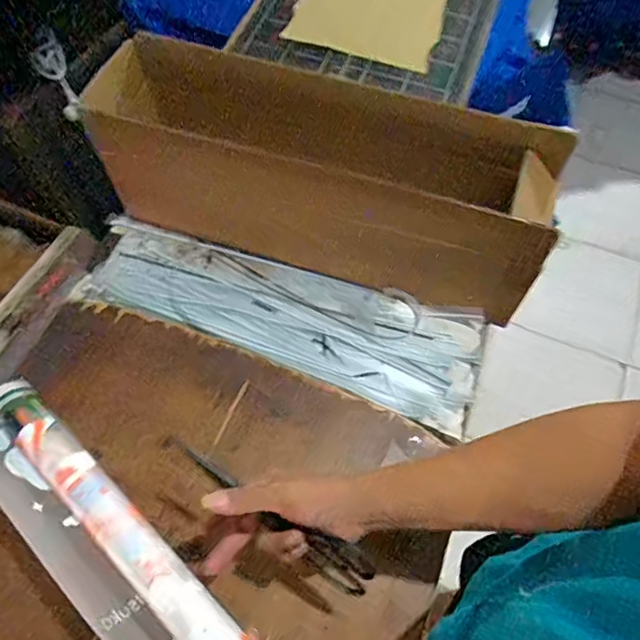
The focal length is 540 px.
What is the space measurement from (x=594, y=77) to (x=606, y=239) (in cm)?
64.6

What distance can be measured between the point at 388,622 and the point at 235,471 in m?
0.241

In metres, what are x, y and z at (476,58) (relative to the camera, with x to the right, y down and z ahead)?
(0.402, -0.671, 1.374)

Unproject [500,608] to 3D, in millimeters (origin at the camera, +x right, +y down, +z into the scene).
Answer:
(135, 215, 401)

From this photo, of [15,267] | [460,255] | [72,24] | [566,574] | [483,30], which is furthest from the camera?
[72,24]

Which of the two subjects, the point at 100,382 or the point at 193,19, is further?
the point at 193,19

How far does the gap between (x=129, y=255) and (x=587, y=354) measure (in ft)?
4.535

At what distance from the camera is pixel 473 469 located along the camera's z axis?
0.434 metres

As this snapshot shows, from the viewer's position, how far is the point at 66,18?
4.741 feet

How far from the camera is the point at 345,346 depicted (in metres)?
0.759

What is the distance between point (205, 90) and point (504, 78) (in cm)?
124.5

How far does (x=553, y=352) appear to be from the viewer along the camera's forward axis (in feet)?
5.410

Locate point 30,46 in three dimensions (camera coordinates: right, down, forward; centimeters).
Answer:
(-64.7, -61.0, 119.6)

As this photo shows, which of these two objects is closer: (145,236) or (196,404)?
(196,404)

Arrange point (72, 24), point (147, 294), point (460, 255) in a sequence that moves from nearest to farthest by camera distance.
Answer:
1. point (460, 255)
2. point (147, 294)
3. point (72, 24)

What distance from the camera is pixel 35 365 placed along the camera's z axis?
72.7 centimetres

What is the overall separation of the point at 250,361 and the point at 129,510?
285 mm

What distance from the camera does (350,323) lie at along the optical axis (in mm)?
777

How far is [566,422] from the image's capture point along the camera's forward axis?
0.406 m

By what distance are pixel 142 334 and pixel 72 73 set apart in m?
1.011

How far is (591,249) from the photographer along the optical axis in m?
1.801

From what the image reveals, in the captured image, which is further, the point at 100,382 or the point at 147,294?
the point at 147,294

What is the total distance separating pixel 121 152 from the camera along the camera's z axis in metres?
0.800
